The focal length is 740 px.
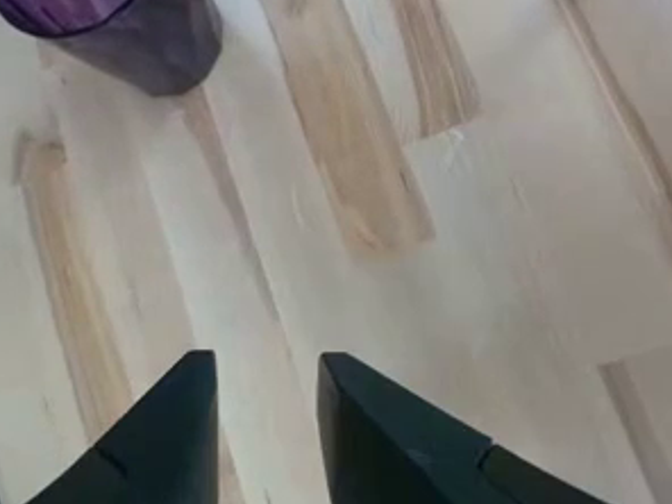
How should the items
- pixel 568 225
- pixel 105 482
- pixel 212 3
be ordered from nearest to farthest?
pixel 105 482 → pixel 568 225 → pixel 212 3

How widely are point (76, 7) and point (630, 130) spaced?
26.7 cm

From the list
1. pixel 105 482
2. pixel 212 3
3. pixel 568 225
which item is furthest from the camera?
pixel 212 3

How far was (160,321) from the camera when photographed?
391 millimetres

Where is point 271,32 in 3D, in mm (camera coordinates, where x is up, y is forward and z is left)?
(120, 404, 36)

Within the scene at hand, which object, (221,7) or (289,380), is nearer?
(289,380)

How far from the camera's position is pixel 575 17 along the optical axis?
37.9 cm

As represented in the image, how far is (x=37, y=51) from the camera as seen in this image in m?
0.429

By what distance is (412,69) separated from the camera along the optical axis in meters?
0.388

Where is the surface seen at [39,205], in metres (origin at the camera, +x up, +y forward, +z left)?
(0.028, 0.414, 0.174)

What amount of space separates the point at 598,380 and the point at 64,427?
271mm

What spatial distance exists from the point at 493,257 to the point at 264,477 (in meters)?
0.156

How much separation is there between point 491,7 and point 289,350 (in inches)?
7.84

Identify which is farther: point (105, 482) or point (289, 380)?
point (289, 380)

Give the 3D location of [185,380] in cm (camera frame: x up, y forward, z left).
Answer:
(-1.6, 9.1, 1.9)

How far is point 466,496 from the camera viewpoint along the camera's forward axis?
69 mm

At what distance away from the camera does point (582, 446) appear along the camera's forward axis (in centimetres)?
35.0

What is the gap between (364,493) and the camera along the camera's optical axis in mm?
90

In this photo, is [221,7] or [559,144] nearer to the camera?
[559,144]

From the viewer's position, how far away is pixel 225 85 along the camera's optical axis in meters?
0.404

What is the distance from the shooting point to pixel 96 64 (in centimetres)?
34.6

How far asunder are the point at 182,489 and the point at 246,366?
1.047ft

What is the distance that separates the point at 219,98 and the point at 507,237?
0.168 meters
